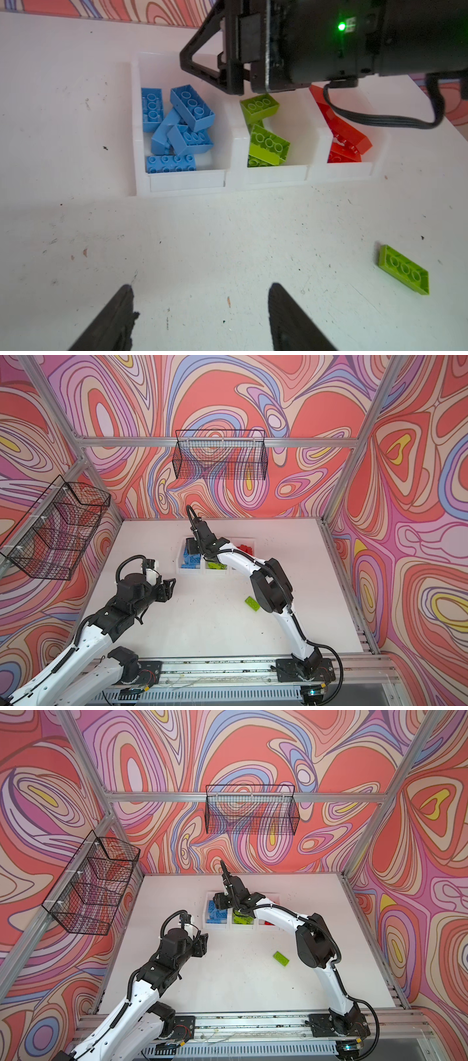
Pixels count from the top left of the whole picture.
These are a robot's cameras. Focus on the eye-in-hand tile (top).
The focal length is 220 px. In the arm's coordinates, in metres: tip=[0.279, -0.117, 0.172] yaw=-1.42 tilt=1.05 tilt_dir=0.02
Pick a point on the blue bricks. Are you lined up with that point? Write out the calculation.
Blue bricks: at (177, 128)
Spot straight below the gripper: (163, 314)
Gap right in the image ≈ -0.003 m
Gap up in the image ≈ 0.190 m
Image right, in the arm's axes = (cos(yaw), sin(yaw)) = (cos(-1.42), sin(-1.42)) = (0.150, -0.989)
Image up, in the arm's axes = (-sin(yaw), cos(yaw)) = (0.989, 0.150)
Move = gap right × image right + gap up × image up = -0.003 × (0.150, -0.989) + 0.190 × (0.989, 0.150) = (0.187, 0.031) m
Goal = tip + move = (0.279, -0.117) + (0.187, 0.031) = (0.466, -0.086) m
Length of the move = √(0.187² + 0.031²) = 0.190 m
Lined up (within 0.02 m)? 0.190 ≥ 0.02, so no
